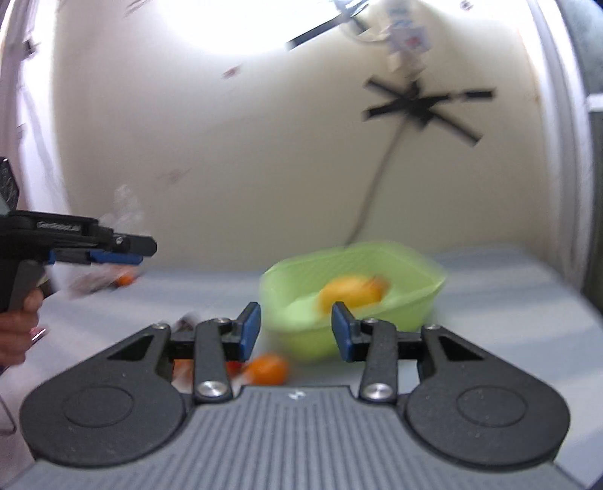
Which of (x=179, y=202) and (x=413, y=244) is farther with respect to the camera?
(x=179, y=202)

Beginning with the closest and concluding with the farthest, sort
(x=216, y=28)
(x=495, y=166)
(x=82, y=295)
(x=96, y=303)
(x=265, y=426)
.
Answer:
(x=265, y=426) < (x=495, y=166) < (x=216, y=28) < (x=96, y=303) < (x=82, y=295)

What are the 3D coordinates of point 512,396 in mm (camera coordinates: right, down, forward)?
(50, 35, 43)

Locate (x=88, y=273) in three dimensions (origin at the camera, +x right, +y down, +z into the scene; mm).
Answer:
(-481, 69, 521)

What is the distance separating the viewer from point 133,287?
0.539 meters

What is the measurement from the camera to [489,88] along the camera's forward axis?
1.063 feet

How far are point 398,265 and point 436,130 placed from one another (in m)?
0.234

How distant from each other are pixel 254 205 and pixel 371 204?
21.2cm

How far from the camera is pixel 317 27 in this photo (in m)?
0.373

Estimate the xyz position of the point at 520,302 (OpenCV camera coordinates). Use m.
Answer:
(0.251, 0.066, 0.234)

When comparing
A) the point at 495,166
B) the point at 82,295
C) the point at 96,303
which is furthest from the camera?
the point at 82,295

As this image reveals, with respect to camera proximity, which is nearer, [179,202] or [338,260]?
[338,260]

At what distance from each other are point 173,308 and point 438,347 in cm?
41.9

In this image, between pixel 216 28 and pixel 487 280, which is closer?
pixel 487 280

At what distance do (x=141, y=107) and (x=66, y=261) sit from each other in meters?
0.518

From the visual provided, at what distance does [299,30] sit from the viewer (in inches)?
15.15

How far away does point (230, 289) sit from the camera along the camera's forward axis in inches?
17.92

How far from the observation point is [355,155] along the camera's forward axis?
0.436 m

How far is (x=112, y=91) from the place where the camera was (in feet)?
1.756

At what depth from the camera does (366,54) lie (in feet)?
1.216

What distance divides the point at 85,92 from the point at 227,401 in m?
0.927

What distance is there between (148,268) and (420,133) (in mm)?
687

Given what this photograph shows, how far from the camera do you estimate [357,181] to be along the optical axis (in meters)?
0.449
